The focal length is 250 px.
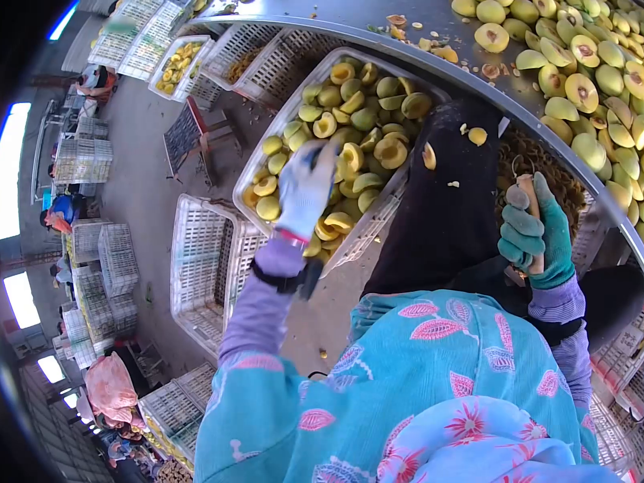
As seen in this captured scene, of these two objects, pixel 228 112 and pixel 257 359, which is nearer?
pixel 257 359

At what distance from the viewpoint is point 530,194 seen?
0.195 meters

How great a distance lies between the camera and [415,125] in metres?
0.472

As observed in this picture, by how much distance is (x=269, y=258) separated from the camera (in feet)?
0.985

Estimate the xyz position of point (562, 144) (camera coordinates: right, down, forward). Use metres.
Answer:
(0.324, -0.145, 0.198)

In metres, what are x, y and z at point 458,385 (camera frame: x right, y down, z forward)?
(0.103, 0.114, 0.147)

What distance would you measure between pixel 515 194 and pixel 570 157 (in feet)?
0.489

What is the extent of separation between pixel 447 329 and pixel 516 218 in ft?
0.459

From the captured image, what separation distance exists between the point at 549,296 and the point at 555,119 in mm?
269

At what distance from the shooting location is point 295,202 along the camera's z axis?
31.4 centimetres

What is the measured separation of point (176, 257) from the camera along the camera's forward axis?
79.8 centimetres

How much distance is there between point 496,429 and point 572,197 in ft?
2.043

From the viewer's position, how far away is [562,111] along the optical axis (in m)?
0.196

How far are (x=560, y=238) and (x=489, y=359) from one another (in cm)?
15.8

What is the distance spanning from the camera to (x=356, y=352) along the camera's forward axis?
228mm

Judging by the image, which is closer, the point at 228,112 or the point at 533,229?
the point at 533,229

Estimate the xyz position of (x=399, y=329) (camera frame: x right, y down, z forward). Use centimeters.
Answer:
(7.2, 8.4, 21.6)

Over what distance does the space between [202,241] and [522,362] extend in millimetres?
1002

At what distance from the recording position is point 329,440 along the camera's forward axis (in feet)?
0.403

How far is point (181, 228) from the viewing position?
783mm
